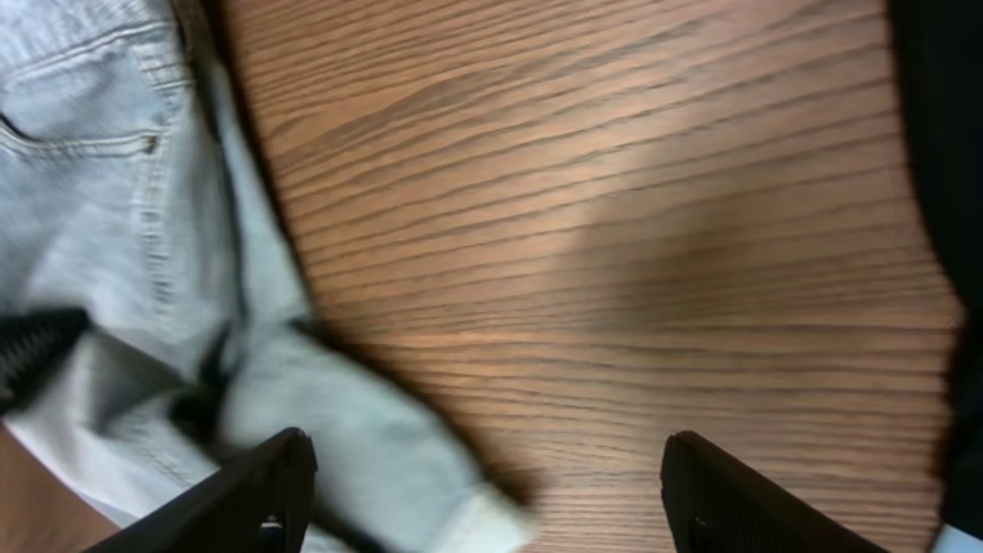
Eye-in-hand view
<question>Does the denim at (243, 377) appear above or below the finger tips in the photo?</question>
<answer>above</answer>
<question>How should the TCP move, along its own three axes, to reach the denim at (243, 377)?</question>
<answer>0.151 meters to the left; 0.113 meters down; 0.178 meters forward</answer>
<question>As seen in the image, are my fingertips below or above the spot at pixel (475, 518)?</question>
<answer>above</answer>
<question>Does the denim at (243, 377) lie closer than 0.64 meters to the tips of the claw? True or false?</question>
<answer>true</answer>
